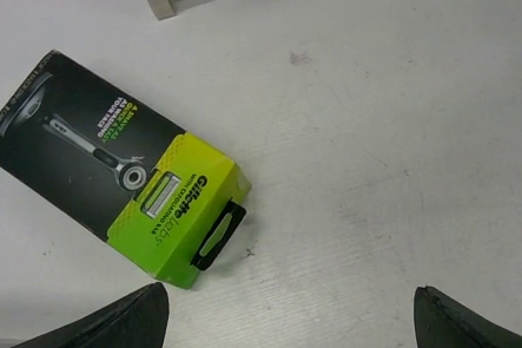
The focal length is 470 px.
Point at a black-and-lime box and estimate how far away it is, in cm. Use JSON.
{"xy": [151, 188], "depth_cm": 32.3}
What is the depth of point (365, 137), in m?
0.371
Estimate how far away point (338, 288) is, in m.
0.348
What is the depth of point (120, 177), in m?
0.325
